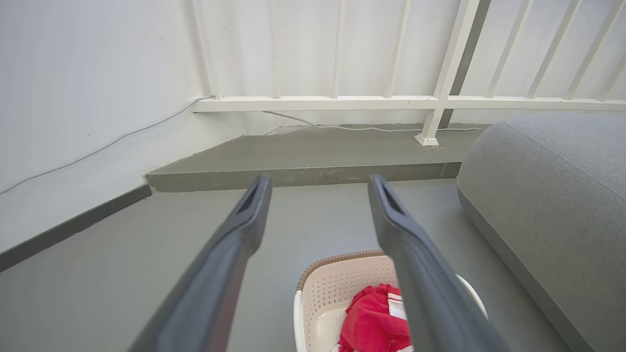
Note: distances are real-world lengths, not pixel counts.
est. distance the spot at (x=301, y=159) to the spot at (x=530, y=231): 62 centimeters
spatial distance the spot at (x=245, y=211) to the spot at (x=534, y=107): 122 centimeters
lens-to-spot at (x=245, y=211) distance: 9 centimeters
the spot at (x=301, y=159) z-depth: 84 centimeters
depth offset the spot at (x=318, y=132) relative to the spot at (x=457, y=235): 33 centimeters
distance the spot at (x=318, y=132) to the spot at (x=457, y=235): 62 centimeters
